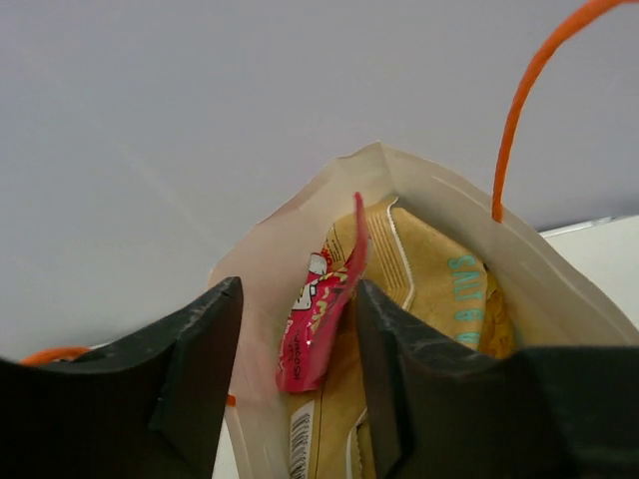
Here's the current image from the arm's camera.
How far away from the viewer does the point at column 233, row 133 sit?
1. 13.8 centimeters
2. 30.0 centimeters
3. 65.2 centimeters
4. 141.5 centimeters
2

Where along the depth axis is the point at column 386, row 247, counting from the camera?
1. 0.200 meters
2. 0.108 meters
1

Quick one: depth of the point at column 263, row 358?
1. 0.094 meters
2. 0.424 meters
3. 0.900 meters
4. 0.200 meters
4

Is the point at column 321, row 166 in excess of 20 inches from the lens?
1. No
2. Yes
1

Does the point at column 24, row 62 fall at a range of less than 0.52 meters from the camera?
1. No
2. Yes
2

